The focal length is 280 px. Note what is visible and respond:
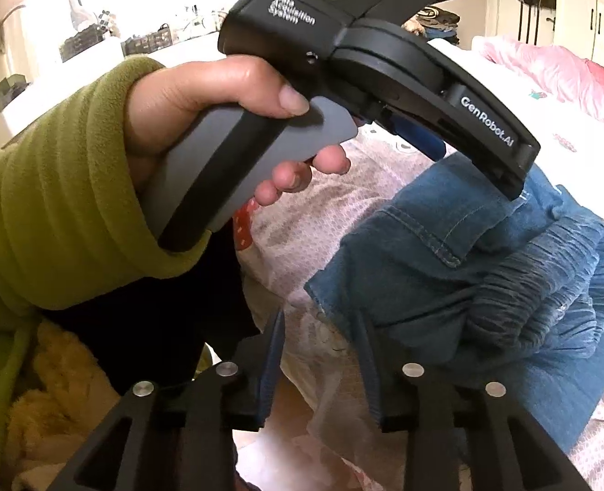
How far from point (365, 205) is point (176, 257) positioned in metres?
0.146

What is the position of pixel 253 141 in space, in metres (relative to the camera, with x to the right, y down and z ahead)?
(-0.021, -0.045, 0.114)

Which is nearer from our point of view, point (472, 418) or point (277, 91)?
point (472, 418)

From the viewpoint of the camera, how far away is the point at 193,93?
0.090 meters

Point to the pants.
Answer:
(482, 275)

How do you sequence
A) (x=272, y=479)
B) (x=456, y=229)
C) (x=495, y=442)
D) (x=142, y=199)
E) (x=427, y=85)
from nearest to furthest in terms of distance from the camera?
(x=495, y=442)
(x=427, y=85)
(x=142, y=199)
(x=456, y=229)
(x=272, y=479)

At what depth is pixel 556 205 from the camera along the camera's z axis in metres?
0.134

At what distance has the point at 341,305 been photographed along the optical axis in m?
0.157

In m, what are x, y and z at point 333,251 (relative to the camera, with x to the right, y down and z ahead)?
(0.022, 0.004, 0.198)

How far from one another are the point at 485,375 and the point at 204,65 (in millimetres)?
192

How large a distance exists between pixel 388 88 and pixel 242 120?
0.060 m

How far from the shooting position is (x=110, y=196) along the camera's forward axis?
0.093 m

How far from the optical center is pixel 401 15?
7.8 centimetres

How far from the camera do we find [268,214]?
244 millimetres

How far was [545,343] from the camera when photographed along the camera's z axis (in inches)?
4.26

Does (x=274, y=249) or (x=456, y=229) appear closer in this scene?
(x=456, y=229)

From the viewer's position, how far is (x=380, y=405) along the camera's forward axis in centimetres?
6.7

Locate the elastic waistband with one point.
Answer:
(564, 280)

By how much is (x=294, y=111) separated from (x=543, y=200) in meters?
0.176
